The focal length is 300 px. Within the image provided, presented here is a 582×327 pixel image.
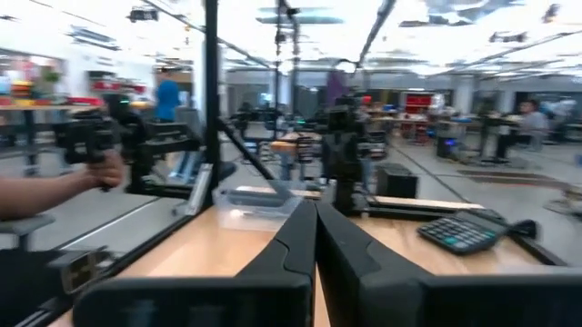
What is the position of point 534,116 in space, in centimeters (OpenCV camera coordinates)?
(418.0, -79.3, 496.2)

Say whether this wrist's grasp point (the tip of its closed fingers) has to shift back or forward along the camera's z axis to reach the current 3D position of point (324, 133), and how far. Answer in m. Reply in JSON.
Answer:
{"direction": "forward", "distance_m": 0.533}

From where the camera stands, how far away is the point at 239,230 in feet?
2.12

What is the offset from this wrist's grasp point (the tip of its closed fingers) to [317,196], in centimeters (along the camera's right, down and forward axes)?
(6.8, 7.6, 71.3)

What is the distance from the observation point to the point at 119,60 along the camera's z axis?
4518 mm

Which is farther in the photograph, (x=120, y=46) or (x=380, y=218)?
(x=120, y=46)

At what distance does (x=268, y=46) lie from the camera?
14.611 ft

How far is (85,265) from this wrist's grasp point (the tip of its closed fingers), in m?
0.44

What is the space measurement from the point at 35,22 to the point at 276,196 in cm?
482.5

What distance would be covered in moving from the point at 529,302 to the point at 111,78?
5.38 metres

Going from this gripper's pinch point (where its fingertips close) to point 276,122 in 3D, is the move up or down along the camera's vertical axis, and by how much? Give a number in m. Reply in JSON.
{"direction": "up", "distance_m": 0.362}

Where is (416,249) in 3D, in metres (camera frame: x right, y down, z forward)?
(0.250, 0.170, 0.575)

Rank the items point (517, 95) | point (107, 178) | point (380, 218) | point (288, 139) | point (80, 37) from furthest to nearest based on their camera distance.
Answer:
point (517, 95), point (80, 37), point (288, 139), point (380, 218), point (107, 178)

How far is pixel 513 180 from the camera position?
4.38 metres

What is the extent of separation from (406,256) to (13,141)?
15.166ft

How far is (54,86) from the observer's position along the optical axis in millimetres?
3901

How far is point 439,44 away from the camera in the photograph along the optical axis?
4915 millimetres

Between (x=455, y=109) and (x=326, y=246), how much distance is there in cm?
586.8

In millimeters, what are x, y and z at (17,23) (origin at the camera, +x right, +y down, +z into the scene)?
(-3374, -1736, 3614)

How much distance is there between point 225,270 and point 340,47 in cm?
453.3

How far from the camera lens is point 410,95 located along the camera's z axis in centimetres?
511.5

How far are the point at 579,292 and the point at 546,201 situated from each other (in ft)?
15.51

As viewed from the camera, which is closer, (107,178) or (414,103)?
(107,178)

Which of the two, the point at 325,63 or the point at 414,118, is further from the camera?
the point at 414,118

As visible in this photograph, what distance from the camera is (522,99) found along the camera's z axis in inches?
195.49

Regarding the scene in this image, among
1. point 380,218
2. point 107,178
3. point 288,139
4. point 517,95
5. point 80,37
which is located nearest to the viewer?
point 107,178

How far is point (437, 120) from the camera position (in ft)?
16.85
